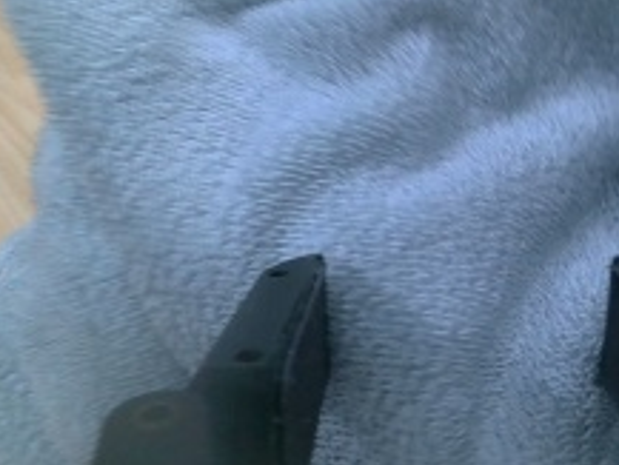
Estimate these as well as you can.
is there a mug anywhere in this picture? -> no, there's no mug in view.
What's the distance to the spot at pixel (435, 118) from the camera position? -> approximately 13.5 cm
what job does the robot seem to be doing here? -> handling or folding a cloth
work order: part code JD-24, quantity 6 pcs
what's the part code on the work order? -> JD-24
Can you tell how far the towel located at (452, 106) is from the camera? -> approximately 13.7 cm
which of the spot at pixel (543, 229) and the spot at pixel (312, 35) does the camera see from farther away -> the spot at pixel (312, 35)
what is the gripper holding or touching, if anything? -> seems to be touching the soft bluish cloth, not clearly gripping it
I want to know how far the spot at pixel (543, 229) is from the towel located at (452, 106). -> approximately 4.1 cm
